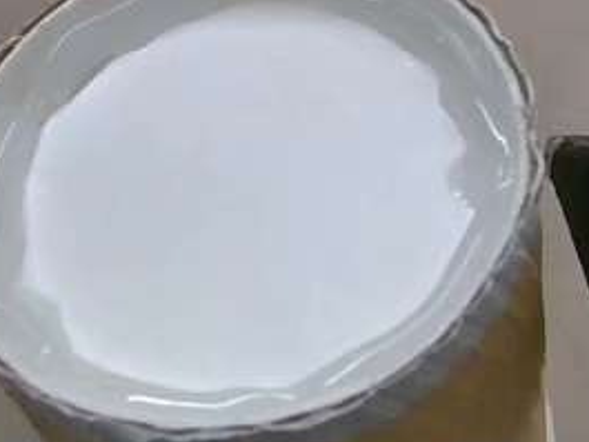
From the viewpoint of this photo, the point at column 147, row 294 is 76 mm away.
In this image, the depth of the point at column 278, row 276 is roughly 76 mm.
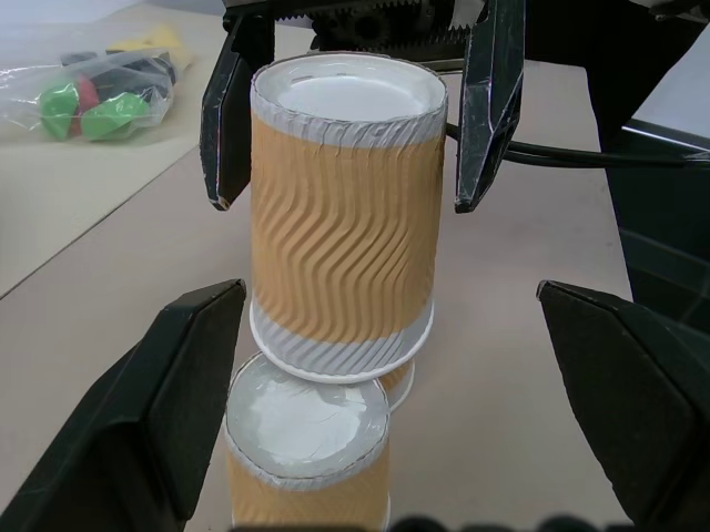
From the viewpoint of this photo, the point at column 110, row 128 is 397 mm away.
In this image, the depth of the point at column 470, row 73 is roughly 107 mm.
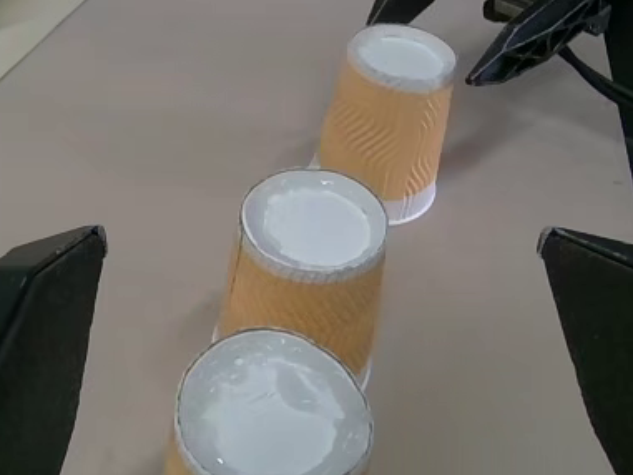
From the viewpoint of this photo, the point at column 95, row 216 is 316 mm away.
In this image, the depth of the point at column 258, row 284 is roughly 213 mm.
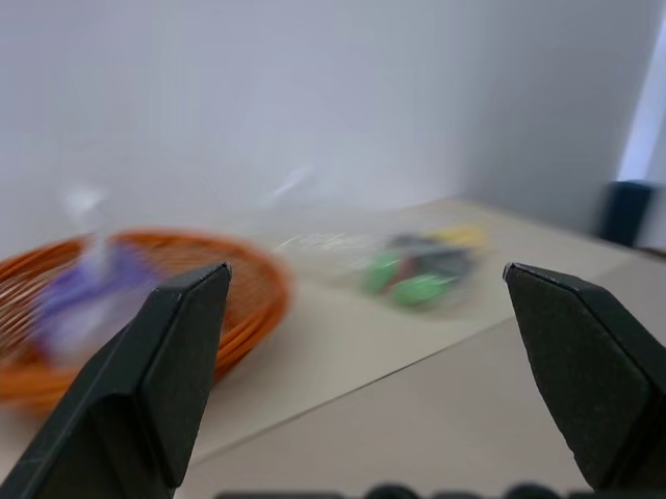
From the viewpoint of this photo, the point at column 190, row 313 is 75 mm away.
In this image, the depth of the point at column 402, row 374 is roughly 367 mm.
